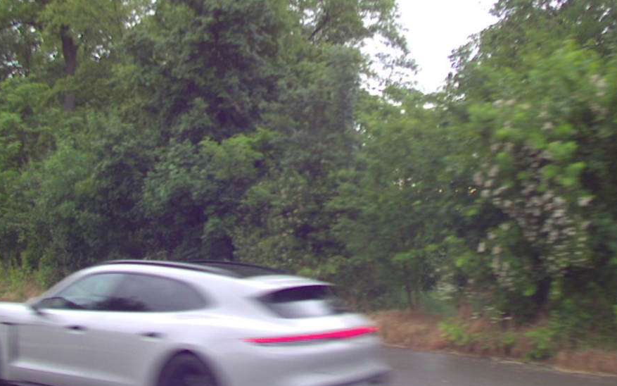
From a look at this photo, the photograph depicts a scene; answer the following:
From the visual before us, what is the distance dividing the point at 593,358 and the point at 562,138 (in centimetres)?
287

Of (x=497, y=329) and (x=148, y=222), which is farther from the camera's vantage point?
(x=148, y=222)

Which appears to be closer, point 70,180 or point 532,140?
point 532,140

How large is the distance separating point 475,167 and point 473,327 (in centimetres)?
229

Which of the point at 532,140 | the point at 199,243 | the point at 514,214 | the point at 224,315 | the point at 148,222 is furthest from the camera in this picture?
the point at 148,222

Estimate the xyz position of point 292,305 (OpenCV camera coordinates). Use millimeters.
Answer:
(-131, 820, 5253)

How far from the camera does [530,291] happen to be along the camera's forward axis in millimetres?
11183

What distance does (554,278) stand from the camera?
36.0 feet

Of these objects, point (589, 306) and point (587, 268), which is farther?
point (587, 268)

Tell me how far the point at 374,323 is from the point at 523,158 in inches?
224

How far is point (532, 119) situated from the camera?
32.6ft

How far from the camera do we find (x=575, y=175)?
8.86 metres

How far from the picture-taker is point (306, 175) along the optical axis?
15.8 meters

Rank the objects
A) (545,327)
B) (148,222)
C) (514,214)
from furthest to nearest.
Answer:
(148,222)
(514,214)
(545,327)

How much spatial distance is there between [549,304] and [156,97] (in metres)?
11.5

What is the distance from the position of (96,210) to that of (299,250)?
6990mm

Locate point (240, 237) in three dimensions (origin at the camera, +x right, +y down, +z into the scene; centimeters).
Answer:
(-155, 97, 1567)

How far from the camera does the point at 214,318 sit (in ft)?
17.8

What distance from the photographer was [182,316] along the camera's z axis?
555cm

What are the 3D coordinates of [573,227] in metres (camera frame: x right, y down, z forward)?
(3.45, 0.46, 9.64)

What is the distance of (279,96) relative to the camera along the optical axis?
1995 centimetres

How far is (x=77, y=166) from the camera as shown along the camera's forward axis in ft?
68.3

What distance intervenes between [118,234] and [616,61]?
1372 centimetres
